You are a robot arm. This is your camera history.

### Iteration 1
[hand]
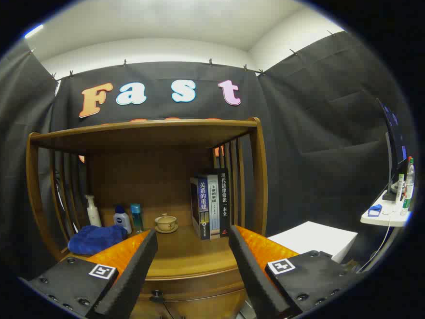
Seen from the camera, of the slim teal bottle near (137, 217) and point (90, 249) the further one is the slim teal bottle near (137, 217).
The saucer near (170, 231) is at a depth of 21 in.

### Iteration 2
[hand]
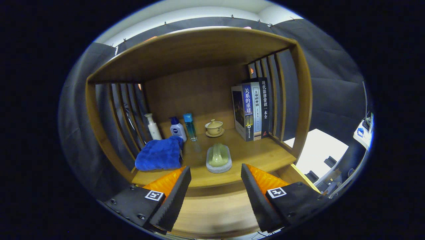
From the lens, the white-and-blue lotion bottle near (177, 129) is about 19 in away.

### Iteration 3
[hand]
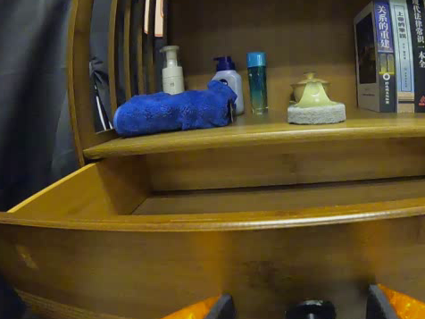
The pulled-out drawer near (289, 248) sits 5 in from the camera.
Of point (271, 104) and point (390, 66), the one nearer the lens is point (390, 66).
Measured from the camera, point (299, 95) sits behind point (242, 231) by 18 in.
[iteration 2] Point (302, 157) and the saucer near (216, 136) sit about 19 in from each other.
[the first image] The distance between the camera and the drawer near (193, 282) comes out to 10 in.

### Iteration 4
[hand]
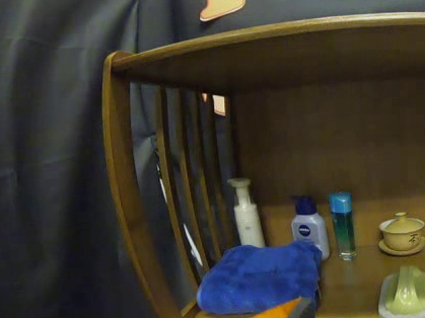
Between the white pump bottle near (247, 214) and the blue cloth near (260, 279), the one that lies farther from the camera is the white pump bottle.
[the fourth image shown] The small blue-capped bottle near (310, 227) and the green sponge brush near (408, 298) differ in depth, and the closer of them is the green sponge brush.
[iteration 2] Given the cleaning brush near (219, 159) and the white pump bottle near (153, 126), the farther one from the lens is the white pump bottle.
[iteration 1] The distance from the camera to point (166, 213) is 22 in.
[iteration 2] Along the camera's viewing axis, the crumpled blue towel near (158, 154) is 12 in out.
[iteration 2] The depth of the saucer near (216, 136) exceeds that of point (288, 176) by 9 in.
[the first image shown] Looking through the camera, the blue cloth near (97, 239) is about 13 in away.
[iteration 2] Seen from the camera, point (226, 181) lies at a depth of 10 in.
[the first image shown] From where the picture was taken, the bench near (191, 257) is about 14 in away.
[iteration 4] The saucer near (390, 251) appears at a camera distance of 20 in.
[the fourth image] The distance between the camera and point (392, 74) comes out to 20 in.
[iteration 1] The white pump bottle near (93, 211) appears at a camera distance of 17 in.
